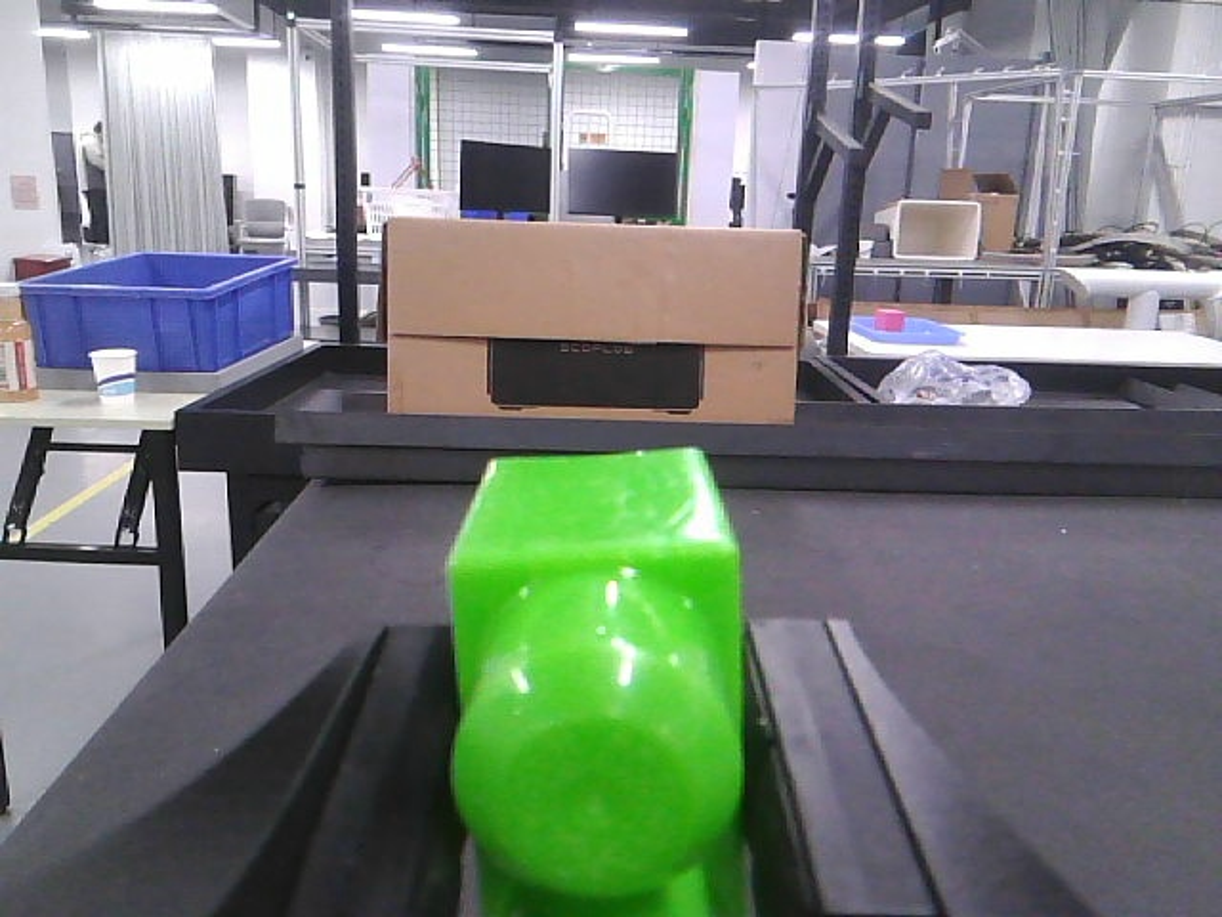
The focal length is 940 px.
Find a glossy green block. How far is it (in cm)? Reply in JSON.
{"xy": [598, 707], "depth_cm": 8.1}
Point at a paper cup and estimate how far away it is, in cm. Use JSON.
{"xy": [117, 371], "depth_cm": 144.3}
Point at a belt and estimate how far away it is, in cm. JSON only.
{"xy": [1032, 633], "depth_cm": 73.0}
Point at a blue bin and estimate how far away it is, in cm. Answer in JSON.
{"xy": [153, 308], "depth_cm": 151.1}
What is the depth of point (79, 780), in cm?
52.6
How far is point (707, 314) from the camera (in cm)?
102.0
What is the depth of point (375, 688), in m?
0.095
